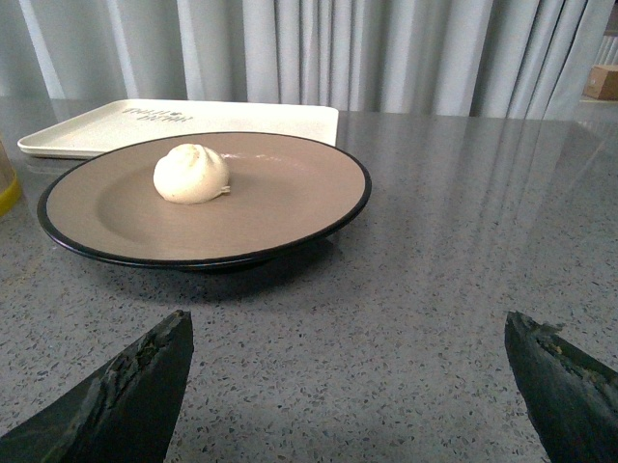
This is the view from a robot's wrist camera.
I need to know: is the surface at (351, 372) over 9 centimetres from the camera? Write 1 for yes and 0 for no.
1

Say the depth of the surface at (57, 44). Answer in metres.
0.687 metres.

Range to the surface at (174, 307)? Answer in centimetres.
23.0 centimetres.

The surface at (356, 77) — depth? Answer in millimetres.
660 millimetres.

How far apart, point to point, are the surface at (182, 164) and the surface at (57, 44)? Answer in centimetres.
61.3 centimetres.

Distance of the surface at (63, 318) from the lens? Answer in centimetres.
22.0 centimetres.

